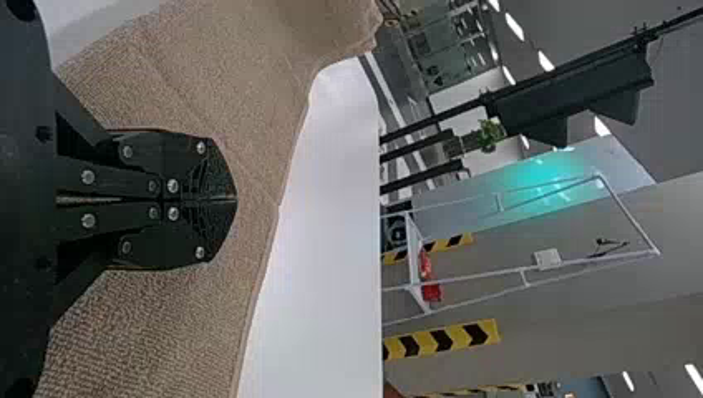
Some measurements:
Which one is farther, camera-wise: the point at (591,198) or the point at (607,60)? Between the point at (591,198) and the point at (607,60), the greater distance from the camera belongs to the point at (591,198).
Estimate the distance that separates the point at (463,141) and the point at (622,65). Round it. The Euclidean distance from the point at (463,141) to the point at (622,65) measures 884 centimeters.
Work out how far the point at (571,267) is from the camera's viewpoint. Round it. The camera sees the point at (571,267) at a depth of 190 centimeters.
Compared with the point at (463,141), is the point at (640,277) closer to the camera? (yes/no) Yes.
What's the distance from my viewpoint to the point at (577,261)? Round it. The point at (577,261) lies at roughly 169 centimeters from the camera.
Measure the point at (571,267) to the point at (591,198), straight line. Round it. The segment joining the point at (571,267) and the point at (591,198) has a length of 53 centimeters.
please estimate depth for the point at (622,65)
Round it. From where the picture was taken, the point at (622,65) is about 177 centimeters away.
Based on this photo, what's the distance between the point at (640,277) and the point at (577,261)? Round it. Taking depth into account, the point at (640,277) and the point at (577,261) are 33 centimeters apart.
